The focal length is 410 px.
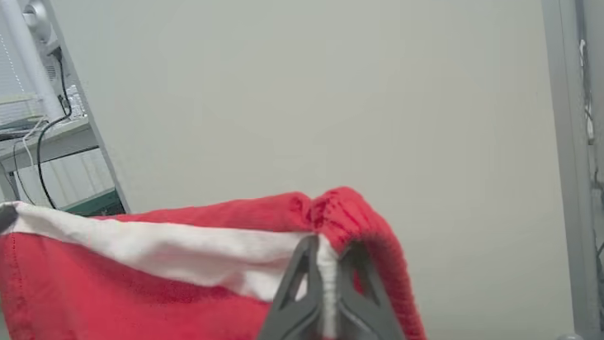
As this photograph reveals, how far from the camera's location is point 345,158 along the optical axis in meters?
0.689

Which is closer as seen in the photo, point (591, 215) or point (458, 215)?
point (591, 215)

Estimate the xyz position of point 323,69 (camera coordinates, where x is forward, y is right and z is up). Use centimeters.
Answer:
(67.5, 3.4, 16.1)

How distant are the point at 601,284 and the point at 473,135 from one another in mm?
272

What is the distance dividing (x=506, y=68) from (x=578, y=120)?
11.2 cm

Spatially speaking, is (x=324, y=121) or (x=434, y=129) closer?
(x=434, y=129)

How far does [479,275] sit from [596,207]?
189mm

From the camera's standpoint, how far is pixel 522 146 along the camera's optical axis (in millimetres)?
534

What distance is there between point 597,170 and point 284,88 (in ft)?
1.605

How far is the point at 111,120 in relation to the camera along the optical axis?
3.326 feet

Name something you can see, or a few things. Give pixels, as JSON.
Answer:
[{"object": "garment", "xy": [144, 334]}]

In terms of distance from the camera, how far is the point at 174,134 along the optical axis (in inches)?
35.53

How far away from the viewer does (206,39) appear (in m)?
0.791

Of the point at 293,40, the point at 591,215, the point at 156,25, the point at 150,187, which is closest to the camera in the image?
the point at 591,215

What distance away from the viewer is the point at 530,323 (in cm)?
57.7

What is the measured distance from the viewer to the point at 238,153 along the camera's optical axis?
81.9cm

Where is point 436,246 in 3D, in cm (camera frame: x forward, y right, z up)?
(63.3, 21.6, -12.3)

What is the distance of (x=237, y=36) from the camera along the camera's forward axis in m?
0.752
